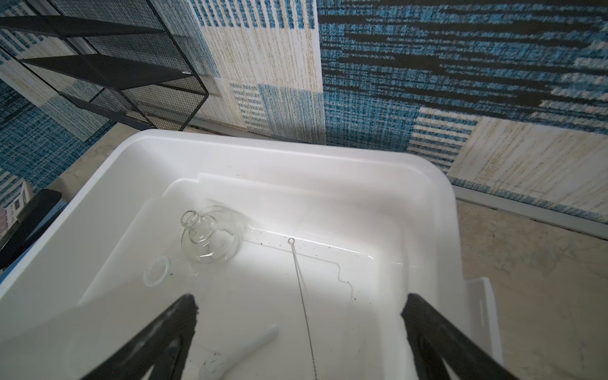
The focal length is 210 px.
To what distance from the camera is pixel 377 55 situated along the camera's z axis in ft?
0.869

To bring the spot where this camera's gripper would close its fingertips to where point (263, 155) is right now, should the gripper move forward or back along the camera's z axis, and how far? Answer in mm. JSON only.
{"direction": "forward", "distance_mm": 109}

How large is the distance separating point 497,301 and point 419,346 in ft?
0.840

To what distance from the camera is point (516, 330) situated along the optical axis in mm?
235

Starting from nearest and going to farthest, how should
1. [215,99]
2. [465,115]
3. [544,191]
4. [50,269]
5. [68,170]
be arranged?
[50,269], [465,115], [544,191], [215,99], [68,170]

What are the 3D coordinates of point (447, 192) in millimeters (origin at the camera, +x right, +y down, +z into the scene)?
(101, 3, 147)

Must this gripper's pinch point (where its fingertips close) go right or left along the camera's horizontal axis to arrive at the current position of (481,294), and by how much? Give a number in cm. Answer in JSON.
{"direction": "right", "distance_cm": 11.1}

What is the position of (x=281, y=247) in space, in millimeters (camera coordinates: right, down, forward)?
(-29, 85, 324)

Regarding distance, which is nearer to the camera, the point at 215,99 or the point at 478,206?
the point at 478,206

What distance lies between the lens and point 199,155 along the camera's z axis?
0.243 meters

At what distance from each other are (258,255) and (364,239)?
0.519ft

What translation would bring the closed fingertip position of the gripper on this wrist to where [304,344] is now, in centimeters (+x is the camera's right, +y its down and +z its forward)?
(0.5, 12.6, 16.2)

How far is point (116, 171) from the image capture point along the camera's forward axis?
0.766ft

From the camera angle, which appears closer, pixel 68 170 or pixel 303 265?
pixel 303 265

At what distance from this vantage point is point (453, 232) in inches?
5.27

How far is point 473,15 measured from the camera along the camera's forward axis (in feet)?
0.658

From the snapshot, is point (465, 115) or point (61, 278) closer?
point (61, 278)

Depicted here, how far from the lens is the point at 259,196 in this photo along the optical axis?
0.888ft

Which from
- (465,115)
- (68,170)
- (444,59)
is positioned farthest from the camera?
(68,170)

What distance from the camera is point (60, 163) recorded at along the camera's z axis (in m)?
0.568

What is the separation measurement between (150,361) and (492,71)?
339 millimetres

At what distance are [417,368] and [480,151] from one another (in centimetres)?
31.4

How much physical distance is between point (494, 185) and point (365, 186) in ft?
0.888

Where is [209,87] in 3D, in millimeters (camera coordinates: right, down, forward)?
(-193, -198, 454)

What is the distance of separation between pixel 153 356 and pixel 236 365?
0.245m

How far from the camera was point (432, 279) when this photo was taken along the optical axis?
132 millimetres

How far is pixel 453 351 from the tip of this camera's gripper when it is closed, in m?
0.056
